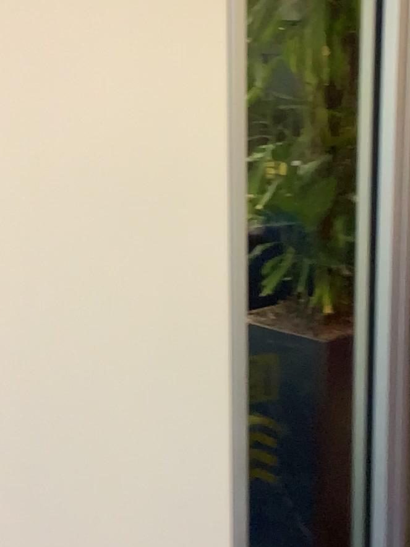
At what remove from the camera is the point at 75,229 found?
1.50m

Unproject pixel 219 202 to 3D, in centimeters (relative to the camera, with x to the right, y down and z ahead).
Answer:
(3, -12, 167)

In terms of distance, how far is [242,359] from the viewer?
2.11 m

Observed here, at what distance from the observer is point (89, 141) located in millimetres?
1493

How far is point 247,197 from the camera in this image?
2527 mm

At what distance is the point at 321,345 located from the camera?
8.90 ft

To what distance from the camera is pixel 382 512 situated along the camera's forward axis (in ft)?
7.00

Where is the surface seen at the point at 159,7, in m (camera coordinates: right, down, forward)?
(-0.07, -0.41, 1.54)

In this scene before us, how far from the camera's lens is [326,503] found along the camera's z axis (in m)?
2.71

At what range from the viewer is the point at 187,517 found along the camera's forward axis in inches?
68.6

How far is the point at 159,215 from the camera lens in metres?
1.60

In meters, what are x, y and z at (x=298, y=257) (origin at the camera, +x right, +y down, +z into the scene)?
(0.26, -0.04, 2.70)
